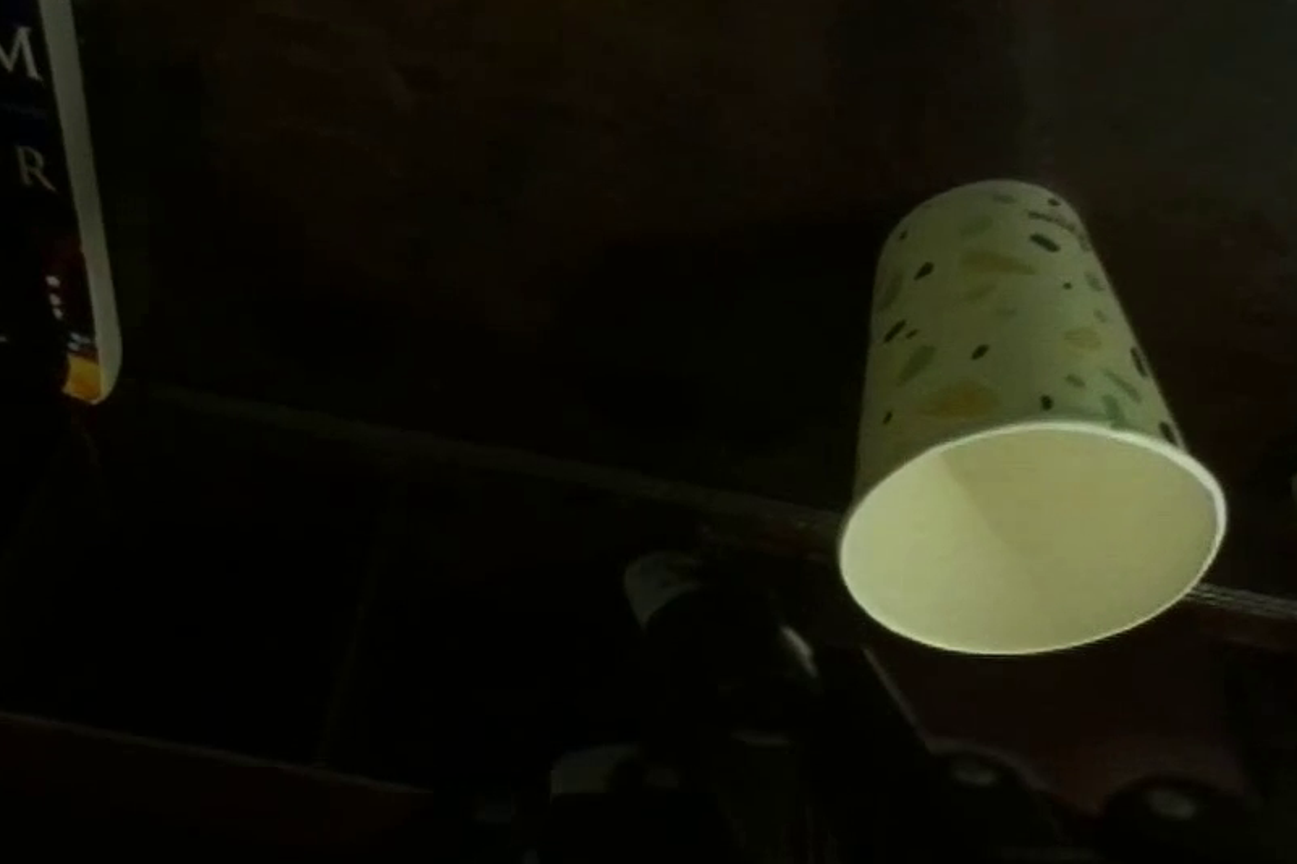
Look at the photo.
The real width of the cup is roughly eight centimetres.
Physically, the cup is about twelve centimetres in length.
